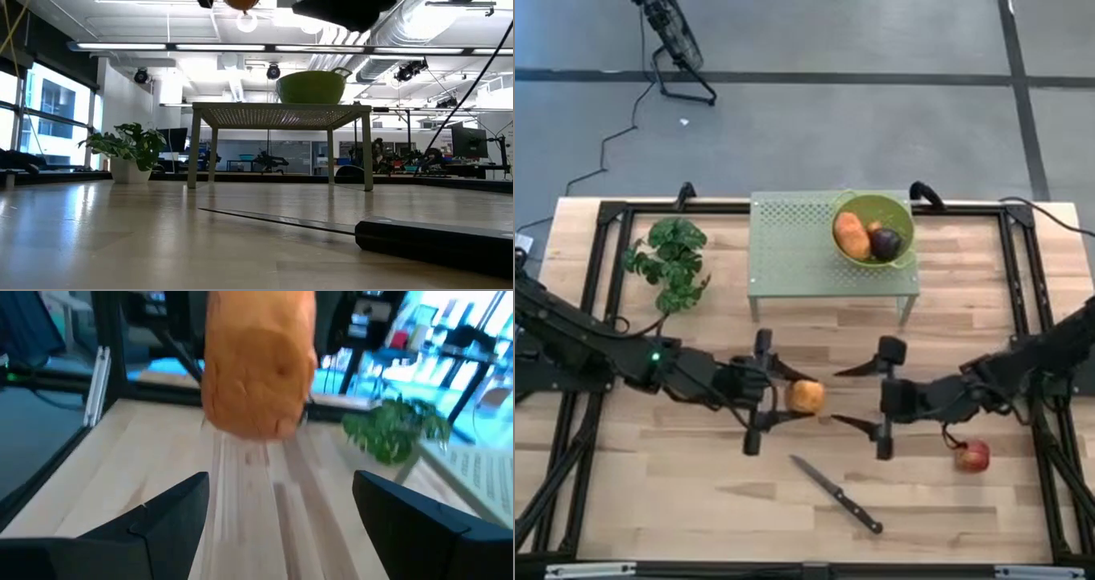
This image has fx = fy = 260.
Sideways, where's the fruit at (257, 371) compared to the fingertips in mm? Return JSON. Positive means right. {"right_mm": -13}
